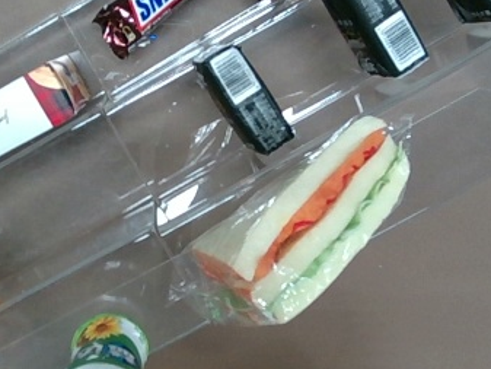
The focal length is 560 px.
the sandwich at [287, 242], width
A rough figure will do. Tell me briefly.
It's about 5 cm across.
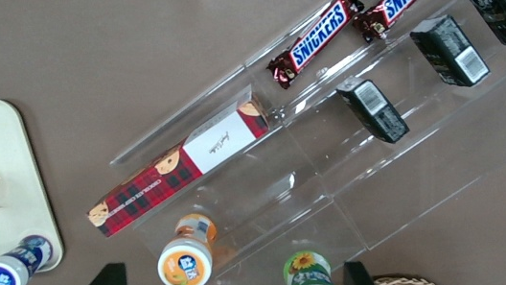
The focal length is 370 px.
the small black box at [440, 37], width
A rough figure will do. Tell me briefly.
It's about 5 cm across.
